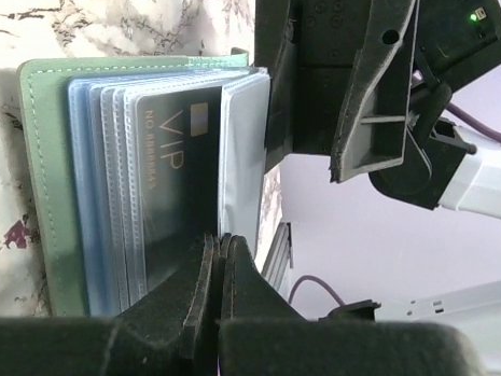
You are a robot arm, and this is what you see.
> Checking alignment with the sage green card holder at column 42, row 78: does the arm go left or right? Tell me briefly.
Left, no doubt.
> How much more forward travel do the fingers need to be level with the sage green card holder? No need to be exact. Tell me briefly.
About 0.02 m.
